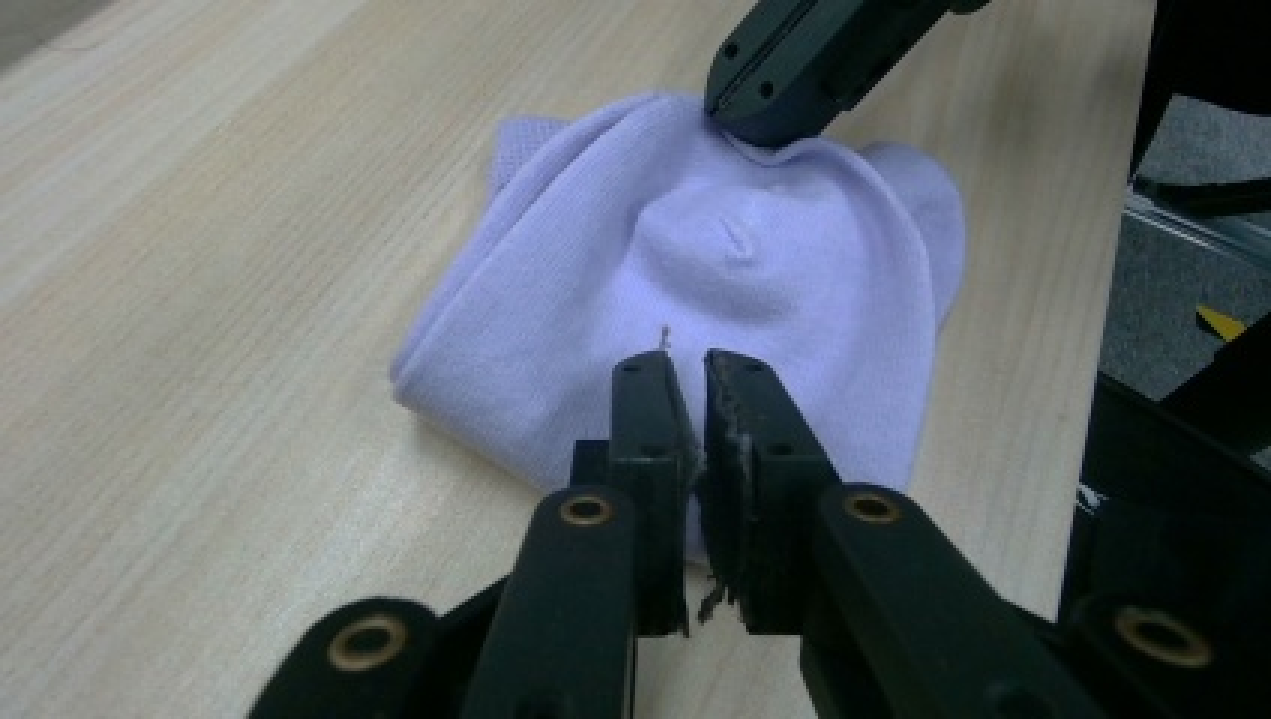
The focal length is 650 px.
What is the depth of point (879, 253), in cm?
11.4
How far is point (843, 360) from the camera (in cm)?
10.8
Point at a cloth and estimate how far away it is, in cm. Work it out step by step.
Pixel: (675, 232)
Opposite edges: (461, 256), (930, 366)
Size in pixels = √((930 - 461)² + (366 - 256)²) = 482 px
Physical size ≈ 7.8 cm
Distance from the camera = focal length · physical size / size in pixels = 650 · 7.8 / 482 = 10.5 cm
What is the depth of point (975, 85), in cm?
18.2
